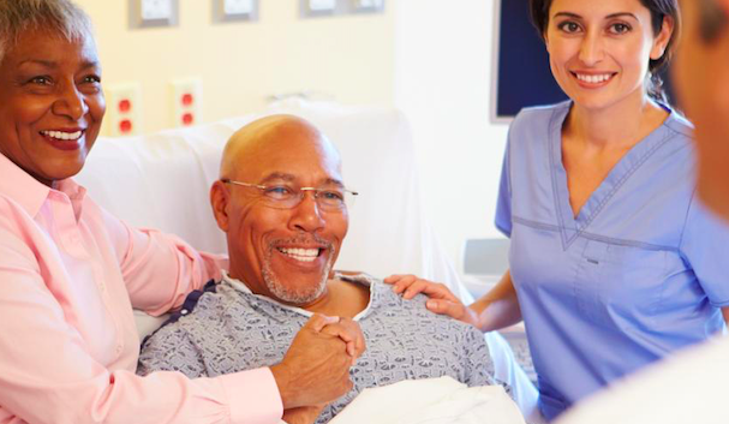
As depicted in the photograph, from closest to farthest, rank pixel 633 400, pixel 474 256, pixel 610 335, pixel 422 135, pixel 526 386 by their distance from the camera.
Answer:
pixel 633 400 → pixel 610 335 → pixel 526 386 → pixel 474 256 → pixel 422 135

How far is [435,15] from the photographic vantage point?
3.80 metres

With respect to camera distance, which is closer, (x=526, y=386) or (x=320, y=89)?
(x=526, y=386)

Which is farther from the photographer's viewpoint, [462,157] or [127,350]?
[462,157]

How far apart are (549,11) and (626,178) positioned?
0.38m

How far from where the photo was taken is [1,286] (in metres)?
1.54

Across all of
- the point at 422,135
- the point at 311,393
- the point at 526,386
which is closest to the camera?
the point at 311,393

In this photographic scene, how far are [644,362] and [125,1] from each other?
1.53m

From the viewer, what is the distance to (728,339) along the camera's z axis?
2.18 ft

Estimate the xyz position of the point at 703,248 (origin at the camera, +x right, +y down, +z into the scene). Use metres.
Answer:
(0.61, 0.07, 1.98)

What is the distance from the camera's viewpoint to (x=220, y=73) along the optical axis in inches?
117

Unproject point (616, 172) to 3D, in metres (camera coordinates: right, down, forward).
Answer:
(0.48, -0.08, 2.08)

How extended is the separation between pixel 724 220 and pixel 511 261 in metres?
1.50

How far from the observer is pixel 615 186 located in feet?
6.85

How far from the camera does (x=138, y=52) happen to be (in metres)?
2.79

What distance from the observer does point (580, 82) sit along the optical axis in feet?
6.87

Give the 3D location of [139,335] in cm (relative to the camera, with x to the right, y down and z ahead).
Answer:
(-42, 23, 205)

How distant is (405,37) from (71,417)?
8.07 feet

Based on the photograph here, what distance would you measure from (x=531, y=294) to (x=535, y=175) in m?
0.24

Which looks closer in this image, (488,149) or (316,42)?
(316,42)

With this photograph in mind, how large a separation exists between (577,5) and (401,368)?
0.76 meters

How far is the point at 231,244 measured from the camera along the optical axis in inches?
84.3

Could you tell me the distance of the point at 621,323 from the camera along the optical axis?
203 cm
